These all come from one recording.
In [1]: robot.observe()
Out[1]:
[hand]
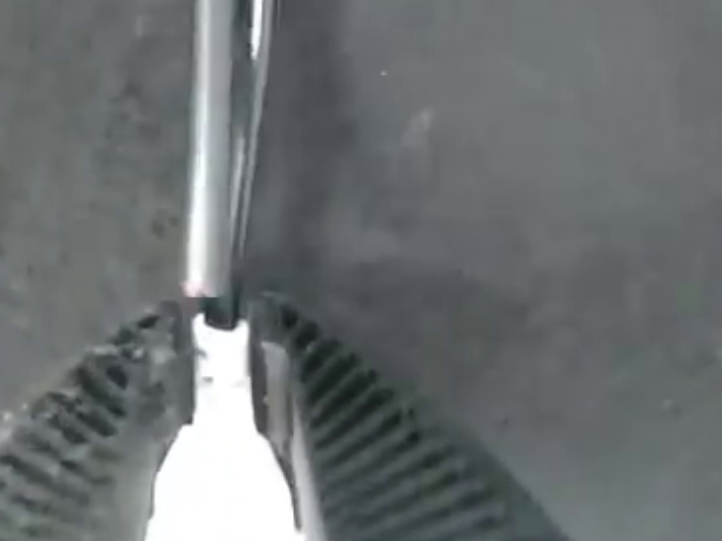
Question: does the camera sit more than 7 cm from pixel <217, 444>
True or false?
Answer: True.

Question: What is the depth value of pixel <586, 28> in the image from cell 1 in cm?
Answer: Roughly 12.4 cm.

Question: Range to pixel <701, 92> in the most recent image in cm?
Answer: Roughly 13.0 cm.

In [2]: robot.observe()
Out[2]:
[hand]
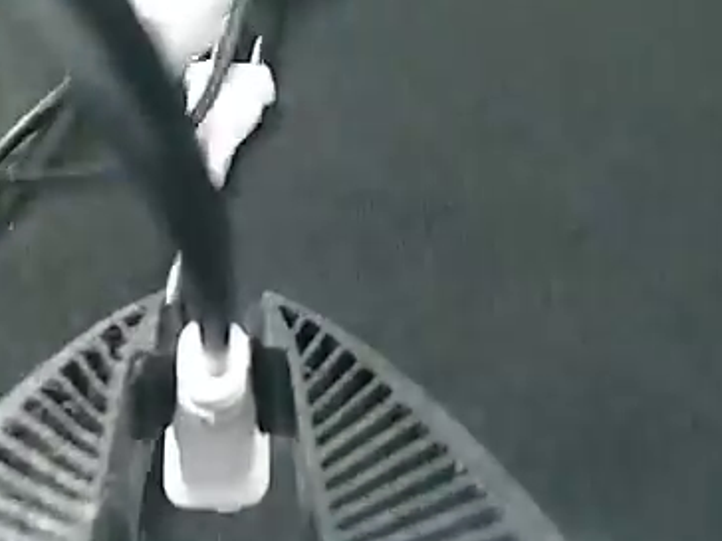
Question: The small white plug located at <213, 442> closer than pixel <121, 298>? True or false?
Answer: True.

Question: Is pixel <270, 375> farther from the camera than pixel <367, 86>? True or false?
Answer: False.

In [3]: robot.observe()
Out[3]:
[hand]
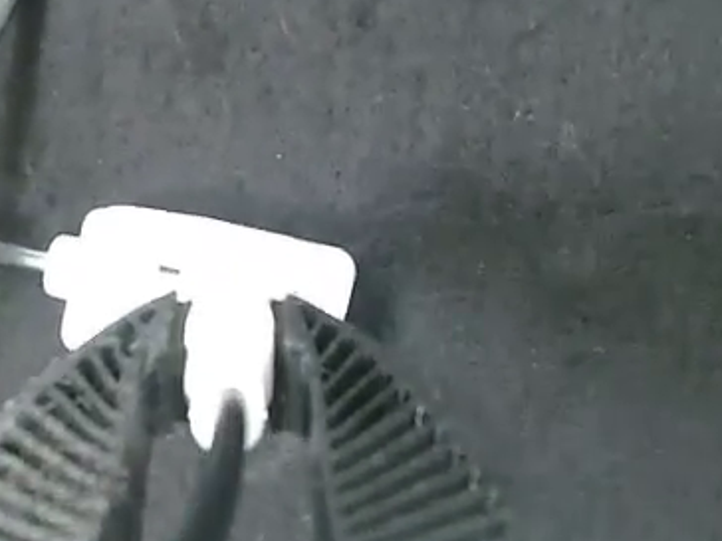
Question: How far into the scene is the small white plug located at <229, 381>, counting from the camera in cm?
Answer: Roughly 12.0 cm.

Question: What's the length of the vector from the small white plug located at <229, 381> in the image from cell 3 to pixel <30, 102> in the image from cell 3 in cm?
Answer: Roughly 8.7 cm.

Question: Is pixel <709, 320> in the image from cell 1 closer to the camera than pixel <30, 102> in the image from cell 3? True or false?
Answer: True.

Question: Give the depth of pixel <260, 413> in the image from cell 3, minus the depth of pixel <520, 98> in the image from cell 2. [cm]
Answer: -13.0 cm.

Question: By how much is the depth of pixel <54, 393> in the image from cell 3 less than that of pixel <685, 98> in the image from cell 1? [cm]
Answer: 2.7 cm.

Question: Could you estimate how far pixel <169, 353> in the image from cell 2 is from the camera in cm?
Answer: Roughly 11.8 cm.

